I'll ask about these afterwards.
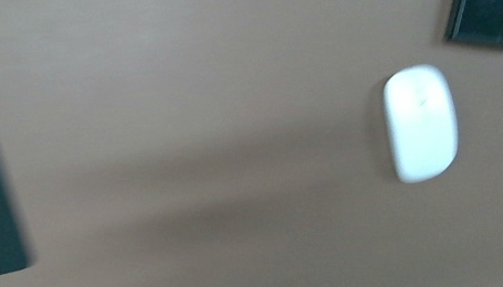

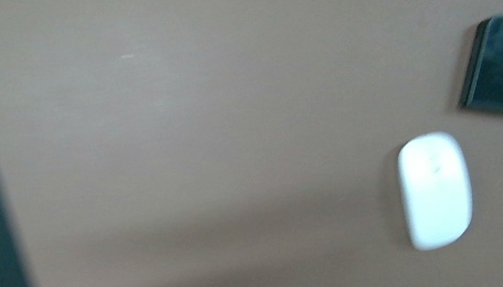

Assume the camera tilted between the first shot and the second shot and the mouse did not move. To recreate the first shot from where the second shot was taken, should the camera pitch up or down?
down
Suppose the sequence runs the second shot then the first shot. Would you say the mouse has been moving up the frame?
yes
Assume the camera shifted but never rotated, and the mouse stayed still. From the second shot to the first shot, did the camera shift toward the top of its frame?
no
